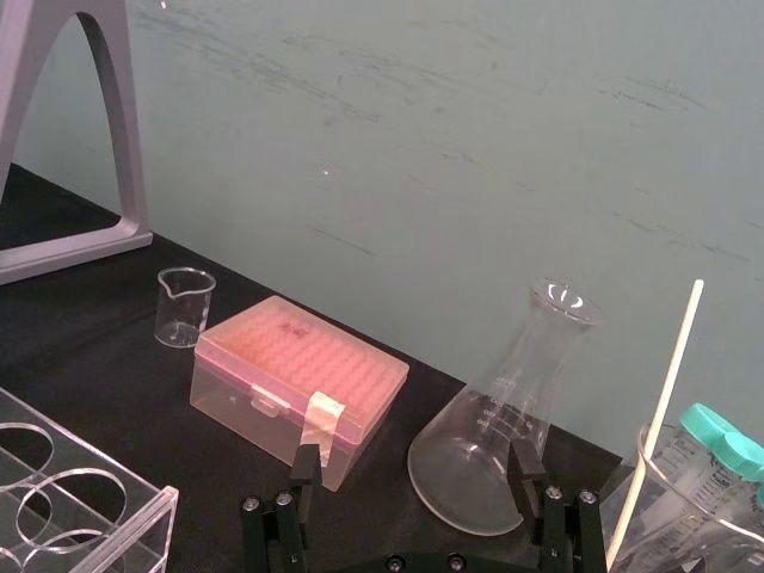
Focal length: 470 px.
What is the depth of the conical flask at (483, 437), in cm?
28.2
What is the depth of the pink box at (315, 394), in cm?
28.4
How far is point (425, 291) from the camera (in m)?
0.701
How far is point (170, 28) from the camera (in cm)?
69.5
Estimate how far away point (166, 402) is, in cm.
30.0
